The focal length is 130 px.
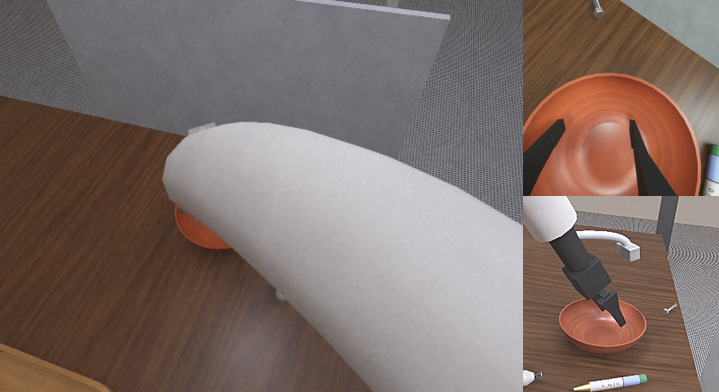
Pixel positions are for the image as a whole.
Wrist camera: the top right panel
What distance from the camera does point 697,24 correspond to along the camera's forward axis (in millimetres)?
497

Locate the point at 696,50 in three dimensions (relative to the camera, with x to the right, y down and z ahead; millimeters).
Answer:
(347, -219, 598)

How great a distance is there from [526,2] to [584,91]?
15.8 cm

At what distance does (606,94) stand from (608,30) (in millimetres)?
95

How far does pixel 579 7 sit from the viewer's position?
0.17 meters

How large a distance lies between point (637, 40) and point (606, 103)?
99 millimetres

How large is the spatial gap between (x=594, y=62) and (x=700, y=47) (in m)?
0.59

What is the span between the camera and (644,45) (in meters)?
0.18

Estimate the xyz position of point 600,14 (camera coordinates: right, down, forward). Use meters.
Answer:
(-0.027, -0.112, 0.167)

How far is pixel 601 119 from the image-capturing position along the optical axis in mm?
152

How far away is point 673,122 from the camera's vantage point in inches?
5.28

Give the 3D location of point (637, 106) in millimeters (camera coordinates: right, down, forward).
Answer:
(19, 9, 148)

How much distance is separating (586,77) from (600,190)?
0.412 feet

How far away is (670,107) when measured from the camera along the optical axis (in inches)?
5.01

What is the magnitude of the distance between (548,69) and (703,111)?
0.686 feet

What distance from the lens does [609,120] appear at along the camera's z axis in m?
0.15

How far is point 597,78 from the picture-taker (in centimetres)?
12.2

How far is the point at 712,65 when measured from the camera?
18.2 cm
